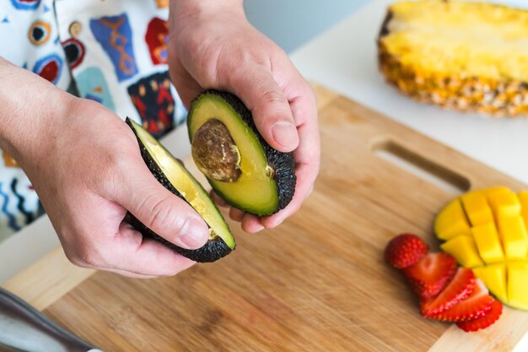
Input: What's the as-the-crow-flies distance from the sliced strawberry at column 468, row 305 to the cutting board handle hole at column 421, row 166 in m? Digits only.
Output: 0.148
Input: With the sliced strawberry at column 468, row 305 as zero, what's the depth of the cutting board handle hole at column 421, row 166 in m? Digits only.
Output: 0.119
Input: Camera distance of point column 226, row 40 in m? Digits only.
Output: 0.669
Input: Please report the distance between the lens and the avocado at column 185, row 193. Use m. Digits only.
Output: 0.636
Input: Distance from point column 363, row 228 to the avocado at column 185, row 193 in m? Digits only.
Output: 0.148
Input: What distance separates point column 390, row 246 from point column 223, row 270 in m? Digits only.
Output: 0.110
